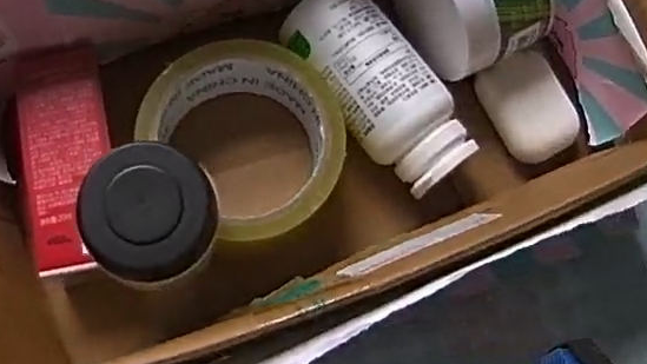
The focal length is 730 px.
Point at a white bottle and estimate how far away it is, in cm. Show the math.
Position in the image: (382, 92)
Edge pixels: (345, 113), (418, 53)
Size in the image = sqrt((418 - 345)^2 + (113 - 53)^2) = 94 px
Physical size ≈ 4.5 cm
Depth = focal length * physical size / size in the image = 730 * 4.5 / 94 = 34.9 cm
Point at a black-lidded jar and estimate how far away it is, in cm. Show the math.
Position in the image: (143, 212)
Edge pixels: (129, 143), (166, 281)
Size in the image = sqrt((166 - 129)^2 + (281 - 143)^2) = 143 px
Physical size ≈ 5.4 cm
Depth = focal length * physical size / size in the image = 730 * 5.4 / 143 = 27.6 cm
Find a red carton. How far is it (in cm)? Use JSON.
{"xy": [60, 151], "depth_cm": 32.5}
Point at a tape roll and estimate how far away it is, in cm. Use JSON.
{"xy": [252, 145], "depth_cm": 36.6}
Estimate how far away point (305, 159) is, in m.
0.363
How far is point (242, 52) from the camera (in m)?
0.344
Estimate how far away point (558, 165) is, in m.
0.354
